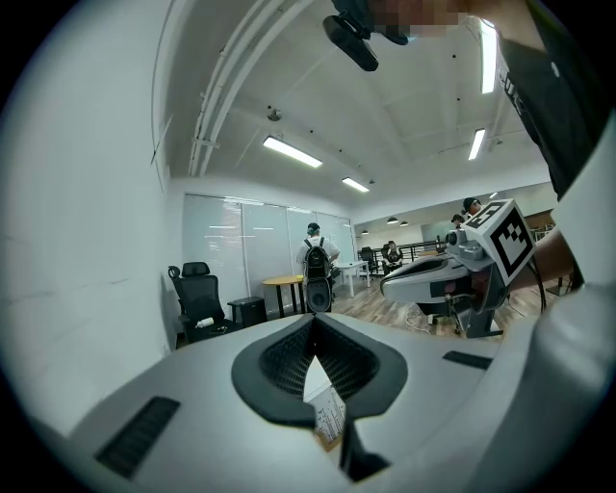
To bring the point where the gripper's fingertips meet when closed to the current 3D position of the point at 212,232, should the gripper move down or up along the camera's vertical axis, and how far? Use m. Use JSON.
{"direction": "up", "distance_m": 0.261}

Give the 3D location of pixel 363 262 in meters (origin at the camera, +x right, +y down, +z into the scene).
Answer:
(1.429, 0.460, 3.728)

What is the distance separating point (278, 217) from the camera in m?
3.069

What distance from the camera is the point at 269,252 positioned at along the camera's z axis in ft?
9.274

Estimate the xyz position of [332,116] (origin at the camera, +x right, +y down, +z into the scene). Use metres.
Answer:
(0.427, -2.401, 2.184)

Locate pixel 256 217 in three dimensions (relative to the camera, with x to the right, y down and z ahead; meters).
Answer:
(-1.039, -0.549, 2.720)

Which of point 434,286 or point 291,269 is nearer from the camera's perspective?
point 434,286

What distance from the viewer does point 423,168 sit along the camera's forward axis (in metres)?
3.394

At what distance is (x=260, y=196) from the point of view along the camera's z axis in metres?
2.811

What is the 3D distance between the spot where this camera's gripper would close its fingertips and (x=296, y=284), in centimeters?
294.9

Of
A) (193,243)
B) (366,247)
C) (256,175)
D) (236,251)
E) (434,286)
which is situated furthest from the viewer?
(366,247)

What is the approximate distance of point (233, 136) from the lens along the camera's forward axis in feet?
6.854

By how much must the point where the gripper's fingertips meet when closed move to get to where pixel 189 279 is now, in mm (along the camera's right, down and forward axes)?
(-1372, 338, 1239)

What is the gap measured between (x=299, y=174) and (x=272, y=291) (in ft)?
9.733

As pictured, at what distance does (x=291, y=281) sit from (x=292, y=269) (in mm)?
945

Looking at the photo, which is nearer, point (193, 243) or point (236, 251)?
point (193, 243)

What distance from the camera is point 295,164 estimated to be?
3204mm

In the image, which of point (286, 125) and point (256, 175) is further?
point (256, 175)

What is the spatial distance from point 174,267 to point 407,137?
16.341ft

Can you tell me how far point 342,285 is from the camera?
14.022 ft

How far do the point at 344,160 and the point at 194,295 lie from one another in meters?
4.022

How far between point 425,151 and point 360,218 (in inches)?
113.90

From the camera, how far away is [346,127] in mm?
2450

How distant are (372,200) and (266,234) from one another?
148.69 inches

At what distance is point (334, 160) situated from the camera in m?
3.240

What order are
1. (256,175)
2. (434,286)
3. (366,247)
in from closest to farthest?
(434,286) → (256,175) → (366,247)

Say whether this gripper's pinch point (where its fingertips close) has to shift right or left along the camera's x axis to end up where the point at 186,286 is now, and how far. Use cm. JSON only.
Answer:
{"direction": "left", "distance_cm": 137.8}
